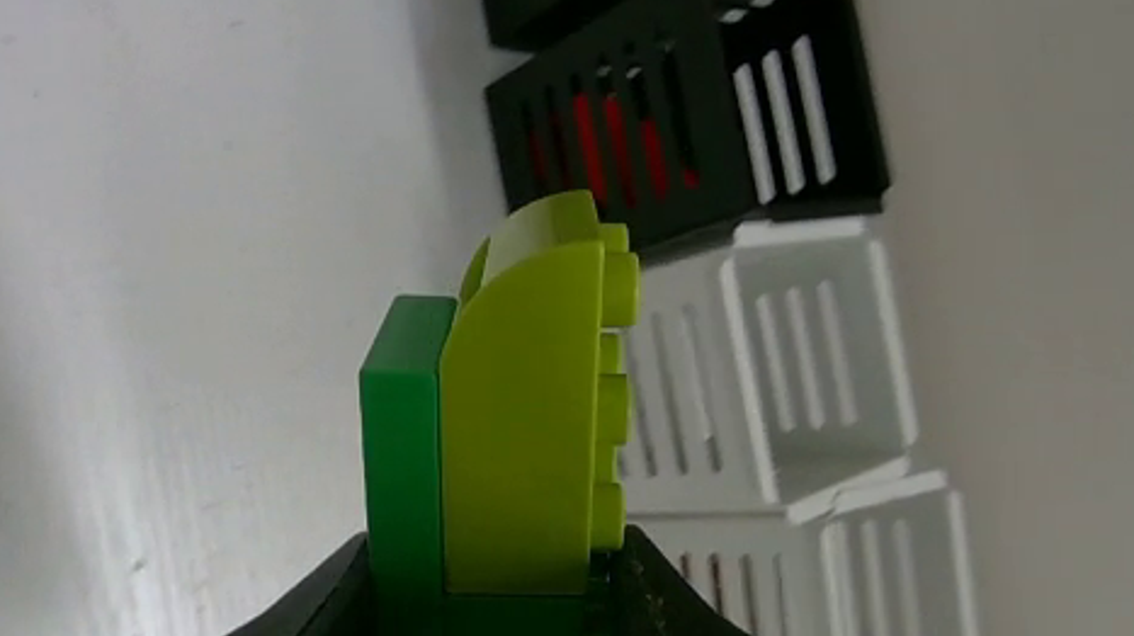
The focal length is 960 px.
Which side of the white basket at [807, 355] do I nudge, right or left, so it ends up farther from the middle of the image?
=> Left.
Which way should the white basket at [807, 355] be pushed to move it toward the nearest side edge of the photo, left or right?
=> Right.
